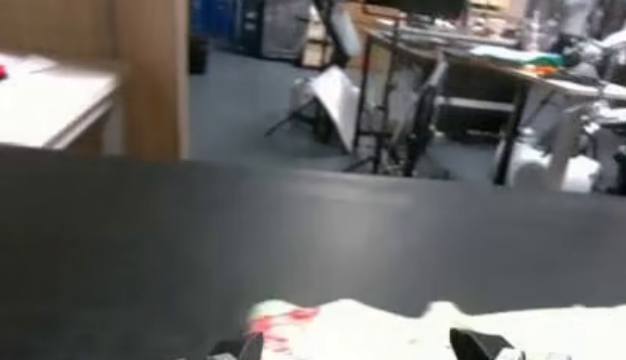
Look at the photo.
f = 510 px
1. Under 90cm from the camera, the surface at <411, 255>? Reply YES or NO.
YES.
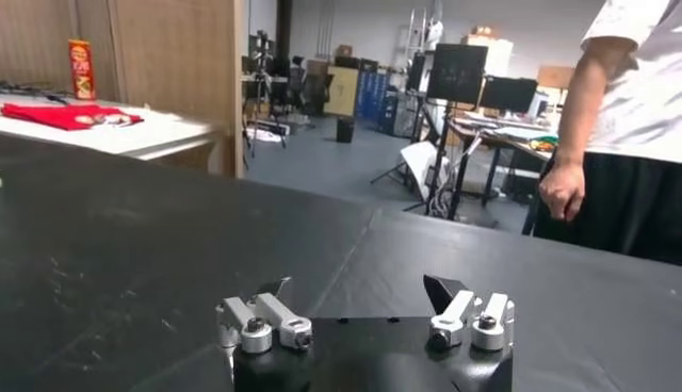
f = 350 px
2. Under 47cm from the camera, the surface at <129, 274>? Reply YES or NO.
YES.
